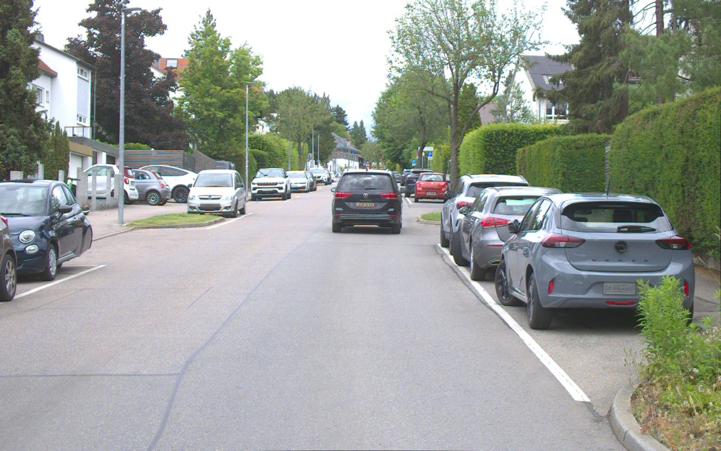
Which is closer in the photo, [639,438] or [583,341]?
[639,438]

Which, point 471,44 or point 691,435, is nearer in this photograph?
point 691,435

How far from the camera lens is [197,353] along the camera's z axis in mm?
11359

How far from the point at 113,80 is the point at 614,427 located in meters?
71.8

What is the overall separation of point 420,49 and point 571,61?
5.80 metres

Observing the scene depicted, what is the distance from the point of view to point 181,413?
8.48 m

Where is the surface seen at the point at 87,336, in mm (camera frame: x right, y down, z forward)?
(-2655, 1121, 12618)

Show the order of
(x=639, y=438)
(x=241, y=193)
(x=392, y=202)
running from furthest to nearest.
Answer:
(x=241, y=193) → (x=392, y=202) → (x=639, y=438)

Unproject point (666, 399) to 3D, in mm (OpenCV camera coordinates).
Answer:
(2137, 1230, 8919)

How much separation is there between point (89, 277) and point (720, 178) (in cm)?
937

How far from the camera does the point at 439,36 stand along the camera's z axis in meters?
39.5

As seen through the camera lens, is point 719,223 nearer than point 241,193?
Yes

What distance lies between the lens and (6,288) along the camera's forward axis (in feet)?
52.4

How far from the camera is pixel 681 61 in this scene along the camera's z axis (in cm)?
3426

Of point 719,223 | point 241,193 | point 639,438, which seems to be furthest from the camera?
point 241,193

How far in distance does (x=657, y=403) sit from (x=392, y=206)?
914 inches

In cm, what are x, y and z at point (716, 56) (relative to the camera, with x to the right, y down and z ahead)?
(970, -442, 3485)

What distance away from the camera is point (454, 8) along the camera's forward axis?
40.0m

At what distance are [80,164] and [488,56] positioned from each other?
1692 centimetres

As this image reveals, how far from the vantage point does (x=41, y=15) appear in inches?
1589

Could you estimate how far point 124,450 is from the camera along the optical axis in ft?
24.2

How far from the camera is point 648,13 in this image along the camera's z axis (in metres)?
40.9

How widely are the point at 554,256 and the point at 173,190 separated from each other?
135 ft
